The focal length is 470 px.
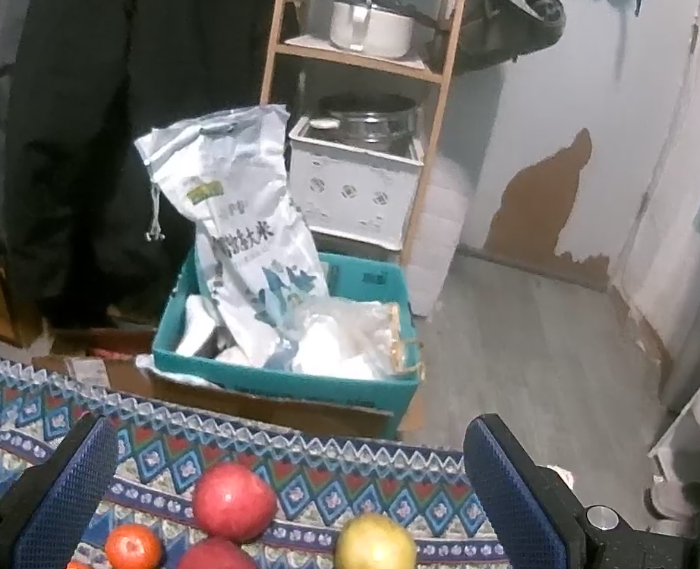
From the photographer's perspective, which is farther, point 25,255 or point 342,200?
point 342,200

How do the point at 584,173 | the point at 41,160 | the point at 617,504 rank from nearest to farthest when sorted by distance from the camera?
the point at 41,160
the point at 617,504
the point at 584,173

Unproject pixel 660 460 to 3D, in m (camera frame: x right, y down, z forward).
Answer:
(0.838, 0.450, 0.976)

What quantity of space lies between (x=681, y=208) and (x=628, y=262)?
332 millimetres

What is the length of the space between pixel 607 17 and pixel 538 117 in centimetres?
45.1

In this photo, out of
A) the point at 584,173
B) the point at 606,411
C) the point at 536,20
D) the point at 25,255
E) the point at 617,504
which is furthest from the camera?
the point at 584,173

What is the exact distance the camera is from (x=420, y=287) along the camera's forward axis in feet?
4.128

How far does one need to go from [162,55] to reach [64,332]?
0.603 metres

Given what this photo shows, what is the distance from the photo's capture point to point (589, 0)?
1167 millimetres

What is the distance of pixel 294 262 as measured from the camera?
2.315 ft

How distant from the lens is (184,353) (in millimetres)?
601

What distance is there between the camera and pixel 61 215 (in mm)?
589

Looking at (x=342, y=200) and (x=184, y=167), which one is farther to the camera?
(x=342, y=200)

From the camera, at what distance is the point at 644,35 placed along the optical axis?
1.192m

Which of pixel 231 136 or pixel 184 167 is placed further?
pixel 231 136

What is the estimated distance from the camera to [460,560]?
15.10 inches

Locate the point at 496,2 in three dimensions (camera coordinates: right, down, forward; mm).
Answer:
(257, -464, 651)

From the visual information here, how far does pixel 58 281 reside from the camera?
0.629m

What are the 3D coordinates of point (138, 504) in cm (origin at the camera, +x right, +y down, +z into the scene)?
(-18.9, 20.4, 36.4)

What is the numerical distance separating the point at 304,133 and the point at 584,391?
3.332 ft

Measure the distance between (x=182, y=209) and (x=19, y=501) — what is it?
1.736 ft

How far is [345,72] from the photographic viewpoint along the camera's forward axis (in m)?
0.925

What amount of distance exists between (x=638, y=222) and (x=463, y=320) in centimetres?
87.8
